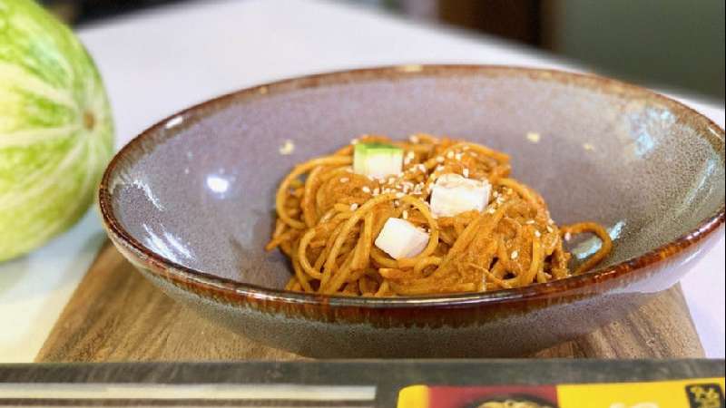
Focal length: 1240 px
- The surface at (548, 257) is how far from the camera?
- 18.4 in
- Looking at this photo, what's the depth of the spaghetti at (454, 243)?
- 17.9 in
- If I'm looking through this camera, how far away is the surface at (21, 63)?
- 19.4 in
